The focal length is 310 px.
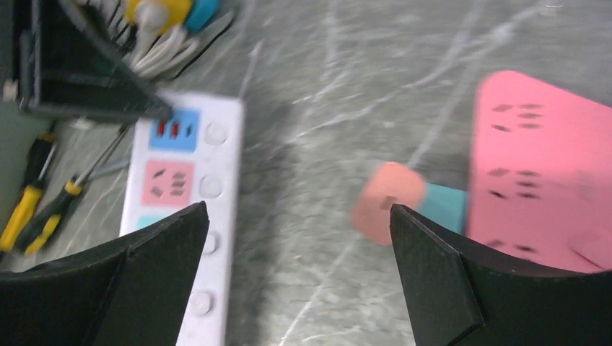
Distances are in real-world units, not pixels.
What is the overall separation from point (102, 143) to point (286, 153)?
28.3cm

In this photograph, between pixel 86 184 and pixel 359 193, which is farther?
pixel 86 184

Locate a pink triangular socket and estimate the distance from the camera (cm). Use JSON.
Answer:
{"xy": [535, 166], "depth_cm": 17.3}

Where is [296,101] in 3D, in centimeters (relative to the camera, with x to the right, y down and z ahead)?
(-1.4, -6.6, 29.8)

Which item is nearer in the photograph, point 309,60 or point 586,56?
point 586,56

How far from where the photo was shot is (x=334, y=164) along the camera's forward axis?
10.34 inches

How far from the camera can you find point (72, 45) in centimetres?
21.2

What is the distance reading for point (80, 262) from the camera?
78mm

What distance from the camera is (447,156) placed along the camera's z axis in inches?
8.95

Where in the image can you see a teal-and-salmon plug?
(411, 199)

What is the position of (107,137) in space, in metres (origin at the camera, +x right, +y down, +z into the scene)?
(-0.268, -0.045, 0.408)

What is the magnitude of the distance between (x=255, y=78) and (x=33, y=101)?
0.608ft

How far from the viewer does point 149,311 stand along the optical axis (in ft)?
0.315

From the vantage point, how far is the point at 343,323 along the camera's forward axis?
0.223m

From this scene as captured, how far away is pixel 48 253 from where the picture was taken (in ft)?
1.269

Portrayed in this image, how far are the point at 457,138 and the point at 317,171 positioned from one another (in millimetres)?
111

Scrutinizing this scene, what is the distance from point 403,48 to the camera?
0.269 m

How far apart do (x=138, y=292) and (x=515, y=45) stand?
27.8cm
